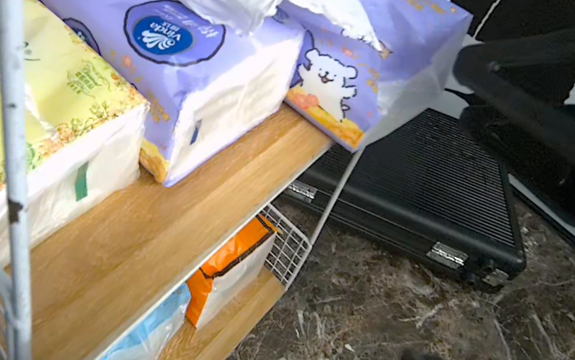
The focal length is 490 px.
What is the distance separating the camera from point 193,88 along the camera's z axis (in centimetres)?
19.1

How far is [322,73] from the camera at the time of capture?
258mm

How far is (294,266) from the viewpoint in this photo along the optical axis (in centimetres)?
54.6

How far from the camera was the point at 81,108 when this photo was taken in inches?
7.20

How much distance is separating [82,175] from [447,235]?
463 mm

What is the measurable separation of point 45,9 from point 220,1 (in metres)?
0.087

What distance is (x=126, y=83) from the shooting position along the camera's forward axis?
19.9 centimetres

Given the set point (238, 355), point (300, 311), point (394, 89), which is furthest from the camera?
point (300, 311)

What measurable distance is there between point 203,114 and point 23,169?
0.120 metres

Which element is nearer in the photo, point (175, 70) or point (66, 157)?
point (66, 157)

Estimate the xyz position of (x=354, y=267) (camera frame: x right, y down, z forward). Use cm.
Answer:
(6.3, 8.3, 58.6)

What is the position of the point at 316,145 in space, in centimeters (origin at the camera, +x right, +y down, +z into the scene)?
(1.3, -1.9, 27.8)

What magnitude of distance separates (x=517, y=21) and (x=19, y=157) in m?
0.803

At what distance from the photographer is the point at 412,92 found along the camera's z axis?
28.3 cm

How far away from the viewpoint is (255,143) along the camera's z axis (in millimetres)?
265

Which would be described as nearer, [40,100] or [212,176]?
[40,100]

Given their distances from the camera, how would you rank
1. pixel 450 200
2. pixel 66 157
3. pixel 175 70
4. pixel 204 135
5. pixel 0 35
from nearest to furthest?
pixel 0 35
pixel 66 157
pixel 175 70
pixel 204 135
pixel 450 200

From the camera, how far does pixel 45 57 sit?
0.629ft

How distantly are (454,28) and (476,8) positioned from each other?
556 mm

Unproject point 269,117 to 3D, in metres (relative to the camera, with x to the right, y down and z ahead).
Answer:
(-0.012, -0.033, 0.277)

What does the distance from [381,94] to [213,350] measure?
28.3 cm

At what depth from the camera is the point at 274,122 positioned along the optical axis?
0.279m

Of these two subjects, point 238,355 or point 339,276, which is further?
point 339,276
